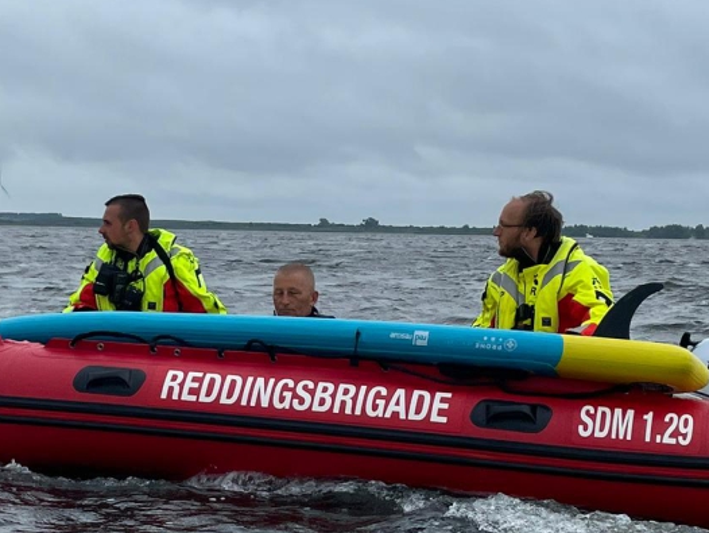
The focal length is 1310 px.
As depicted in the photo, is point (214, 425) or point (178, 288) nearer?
point (214, 425)

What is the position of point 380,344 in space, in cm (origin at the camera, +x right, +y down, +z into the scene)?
(11, 32, 541)

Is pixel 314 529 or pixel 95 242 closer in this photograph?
pixel 314 529

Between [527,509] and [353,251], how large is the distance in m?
45.1

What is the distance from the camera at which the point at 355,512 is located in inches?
204

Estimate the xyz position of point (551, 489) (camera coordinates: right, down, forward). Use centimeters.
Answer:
(77, 87, 518)

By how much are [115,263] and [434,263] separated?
3160 centimetres

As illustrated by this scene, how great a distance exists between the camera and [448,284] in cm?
2443

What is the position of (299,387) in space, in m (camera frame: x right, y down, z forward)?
(-0.23, 0.51, 5.46)

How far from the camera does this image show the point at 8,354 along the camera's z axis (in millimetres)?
5934

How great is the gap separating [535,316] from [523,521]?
1115 millimetres

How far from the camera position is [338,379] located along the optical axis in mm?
5472

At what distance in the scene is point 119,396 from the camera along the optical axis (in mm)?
5621

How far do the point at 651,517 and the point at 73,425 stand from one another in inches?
95.9

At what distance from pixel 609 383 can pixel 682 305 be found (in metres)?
12.5

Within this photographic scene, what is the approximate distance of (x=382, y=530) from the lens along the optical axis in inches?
192

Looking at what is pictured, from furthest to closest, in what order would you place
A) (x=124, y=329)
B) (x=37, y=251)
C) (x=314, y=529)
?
1. (x=37, y=251)
2. (x=124, y=329)
3. (x=314, y=529)

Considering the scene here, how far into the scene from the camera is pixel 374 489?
17.6 ft

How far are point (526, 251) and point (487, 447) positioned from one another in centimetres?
92

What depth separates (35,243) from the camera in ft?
172

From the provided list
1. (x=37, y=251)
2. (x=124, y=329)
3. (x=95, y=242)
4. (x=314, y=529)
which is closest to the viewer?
(x=314, y=529)

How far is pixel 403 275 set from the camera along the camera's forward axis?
27338 millimetres
